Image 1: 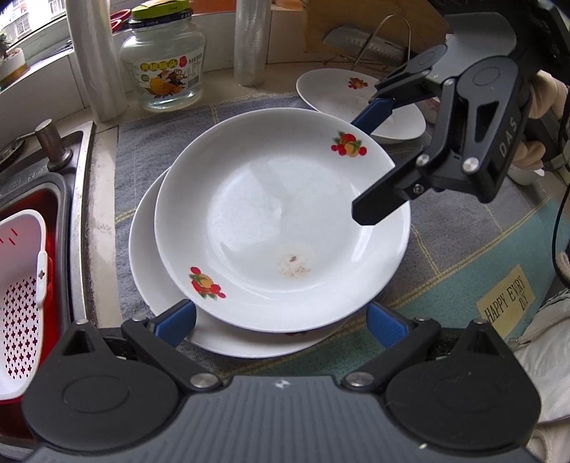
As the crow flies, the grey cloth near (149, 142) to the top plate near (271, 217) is 18.5 centimeters.
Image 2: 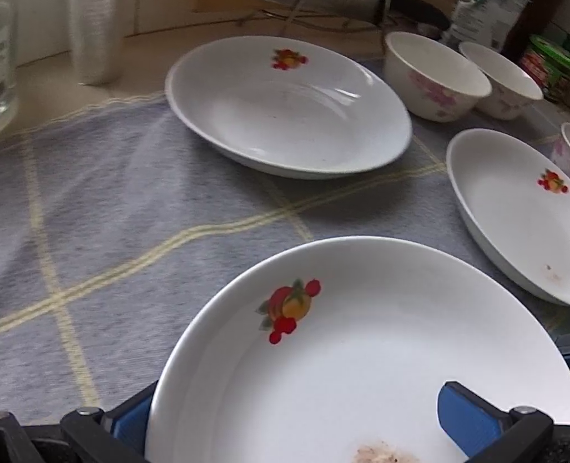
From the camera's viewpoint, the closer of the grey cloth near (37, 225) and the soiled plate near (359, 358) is the soiled plate.
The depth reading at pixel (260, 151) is 28.3 centimeters.
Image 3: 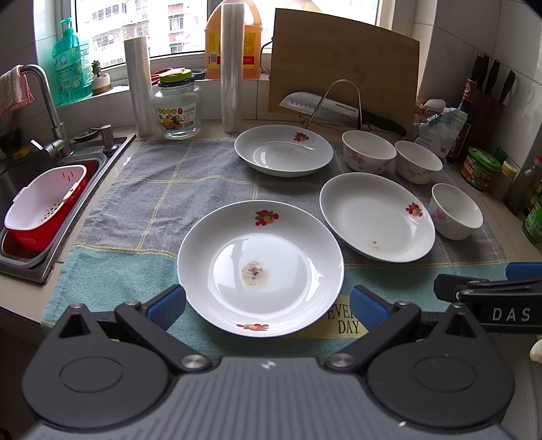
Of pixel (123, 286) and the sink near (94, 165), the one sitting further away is the sink near (94, 165).
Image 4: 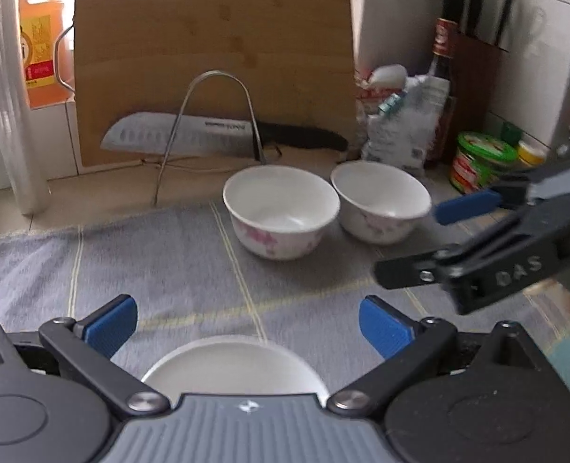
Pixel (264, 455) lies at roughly 4.9 centimeters from the camera.
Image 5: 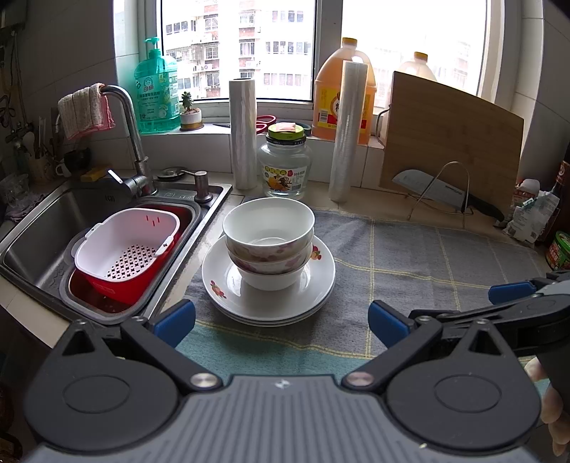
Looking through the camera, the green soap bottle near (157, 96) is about 58.3 centimeters away.
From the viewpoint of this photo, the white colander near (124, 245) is 52.1 centimeters away.
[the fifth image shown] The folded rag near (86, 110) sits 38.6 centimeters from the camera.
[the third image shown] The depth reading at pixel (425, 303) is 26.7 centimeters.
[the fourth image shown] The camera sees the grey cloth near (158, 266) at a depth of 31.3 centimeters.
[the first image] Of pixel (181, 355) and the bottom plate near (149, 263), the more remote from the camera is the bottom plate near (149, 263).
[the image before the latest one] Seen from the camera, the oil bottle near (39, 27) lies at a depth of 29.6 centimeters.
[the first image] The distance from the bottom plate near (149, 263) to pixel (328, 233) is 12.2 centimeters.
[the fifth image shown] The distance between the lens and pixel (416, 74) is 44.6 centimeters.
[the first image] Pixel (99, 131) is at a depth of 27.2 centimeters.
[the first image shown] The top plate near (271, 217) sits 18.7 centimeters from the camera.
